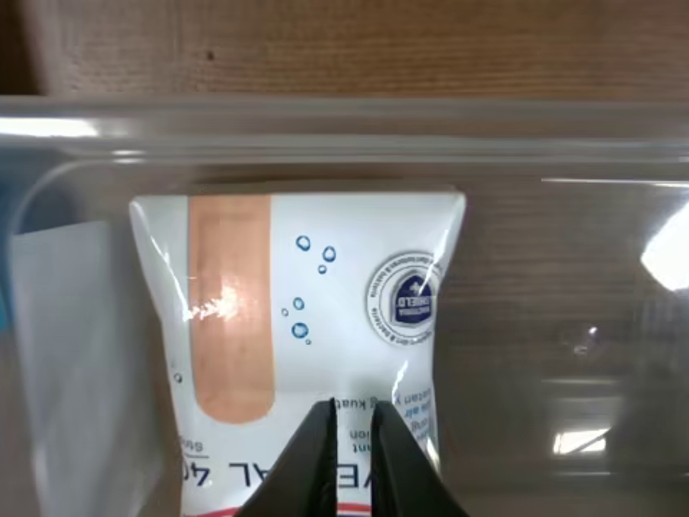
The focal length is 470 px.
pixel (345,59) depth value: 14.9 centimetres
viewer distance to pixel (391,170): 15.4 centimetres
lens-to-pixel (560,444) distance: 17.2 centimetres
